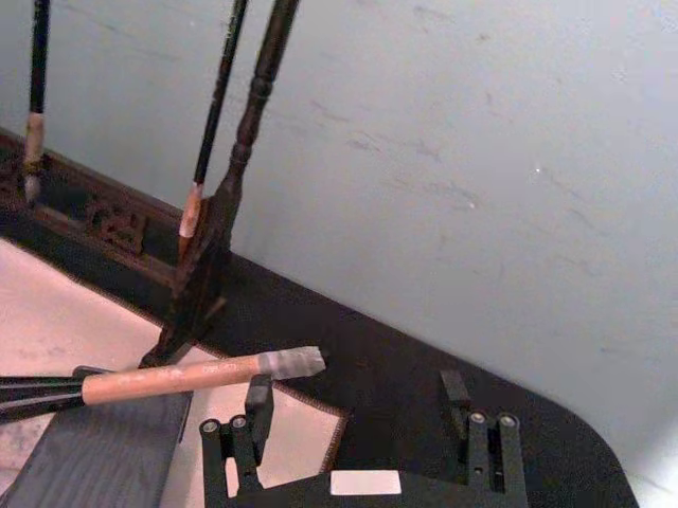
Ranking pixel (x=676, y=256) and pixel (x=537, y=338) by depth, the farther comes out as pixel (x=537, y=338).
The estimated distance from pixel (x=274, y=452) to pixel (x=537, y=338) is two hundred ninety-three millimetres.
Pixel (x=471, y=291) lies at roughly four hundred twenty-four millimetres from the camera.
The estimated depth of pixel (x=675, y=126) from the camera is three hundred thirty-one millimetres.
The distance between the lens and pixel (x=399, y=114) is three hundred eighty-one millimetres.
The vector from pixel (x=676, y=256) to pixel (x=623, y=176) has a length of eighty-nine millimetres.
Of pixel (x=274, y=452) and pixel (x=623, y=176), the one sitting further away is pixel (x=623, y=176).
